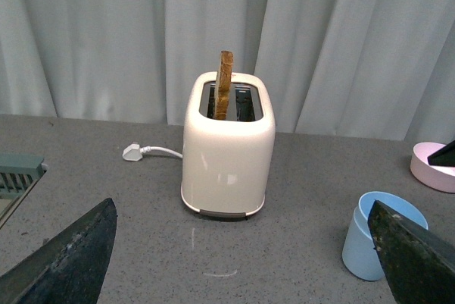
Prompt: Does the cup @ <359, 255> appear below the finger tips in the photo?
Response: yes

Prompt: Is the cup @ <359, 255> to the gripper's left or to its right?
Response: right

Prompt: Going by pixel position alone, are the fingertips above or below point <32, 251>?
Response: above

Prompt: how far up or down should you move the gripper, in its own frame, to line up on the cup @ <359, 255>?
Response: 23.8 cm down

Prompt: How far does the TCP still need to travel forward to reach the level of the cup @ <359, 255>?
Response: approximately 18.9 cm

